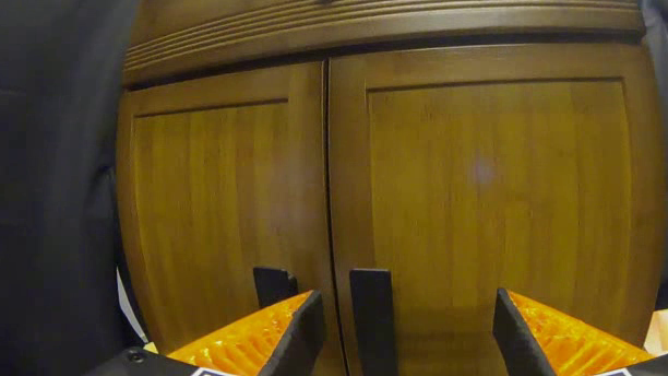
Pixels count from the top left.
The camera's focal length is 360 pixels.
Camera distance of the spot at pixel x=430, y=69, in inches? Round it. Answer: about 10 in
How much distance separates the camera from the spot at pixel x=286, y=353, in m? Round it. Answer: about 0.11 m
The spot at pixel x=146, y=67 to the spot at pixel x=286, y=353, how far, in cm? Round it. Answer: about 39 cm
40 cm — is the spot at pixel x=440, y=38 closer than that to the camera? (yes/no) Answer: yes
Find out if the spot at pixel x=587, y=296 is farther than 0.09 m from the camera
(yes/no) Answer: yes
